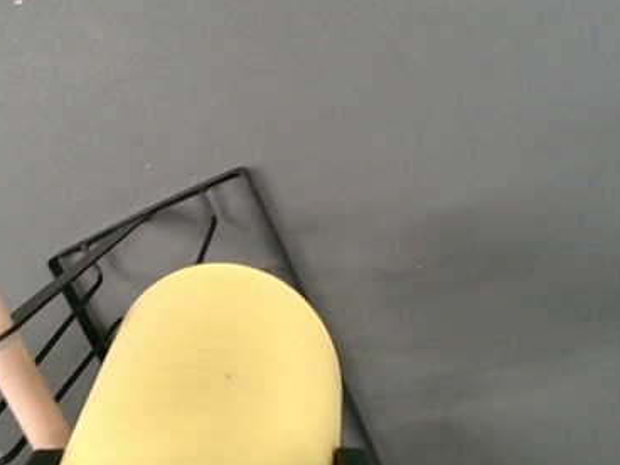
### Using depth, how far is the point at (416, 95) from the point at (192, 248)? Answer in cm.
14.9 cm.

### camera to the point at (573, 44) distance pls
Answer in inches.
13.4 in.

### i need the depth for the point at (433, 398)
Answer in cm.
39.2 cm.

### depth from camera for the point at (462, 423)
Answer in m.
0.395 m.

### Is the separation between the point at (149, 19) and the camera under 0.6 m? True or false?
True.

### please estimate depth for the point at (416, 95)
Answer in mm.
350 mm.

